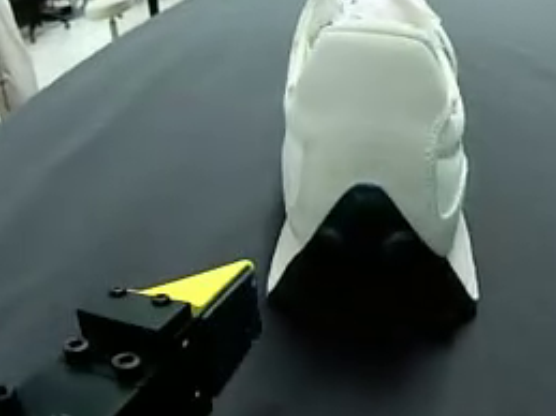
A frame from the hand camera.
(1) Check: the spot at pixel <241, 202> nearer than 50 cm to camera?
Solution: yes
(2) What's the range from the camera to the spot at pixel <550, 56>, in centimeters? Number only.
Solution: 37.4
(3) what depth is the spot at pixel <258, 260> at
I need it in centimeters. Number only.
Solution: 22.4
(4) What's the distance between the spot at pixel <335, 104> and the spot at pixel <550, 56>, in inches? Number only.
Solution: 14.7
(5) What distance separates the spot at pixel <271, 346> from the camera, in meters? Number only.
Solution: 0.185
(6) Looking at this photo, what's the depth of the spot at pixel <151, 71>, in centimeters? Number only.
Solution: 44.2
